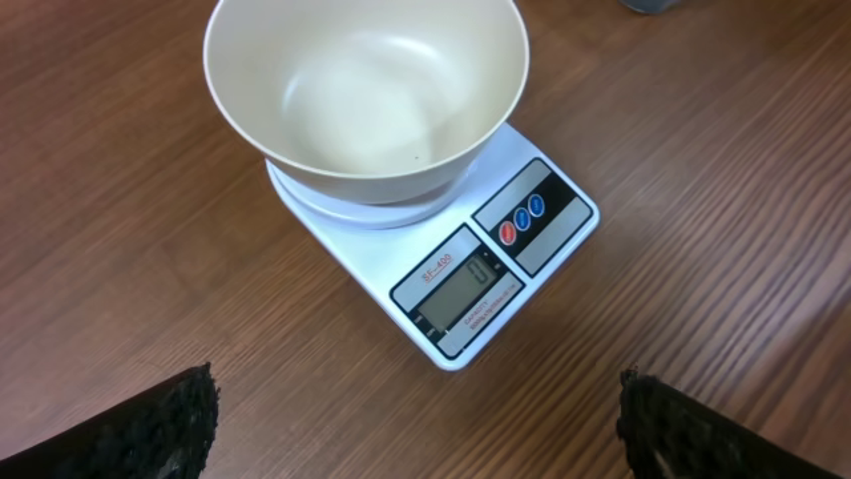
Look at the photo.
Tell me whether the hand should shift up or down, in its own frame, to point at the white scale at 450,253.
down
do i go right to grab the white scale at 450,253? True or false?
true
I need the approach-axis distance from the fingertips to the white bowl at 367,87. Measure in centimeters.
23.3 centimeters
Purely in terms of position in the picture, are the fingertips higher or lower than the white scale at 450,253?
lower
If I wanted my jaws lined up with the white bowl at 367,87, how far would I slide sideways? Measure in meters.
left: 0.039 meters
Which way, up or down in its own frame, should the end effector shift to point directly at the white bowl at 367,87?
up
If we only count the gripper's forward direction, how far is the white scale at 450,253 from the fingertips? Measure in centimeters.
16.8 centimeters
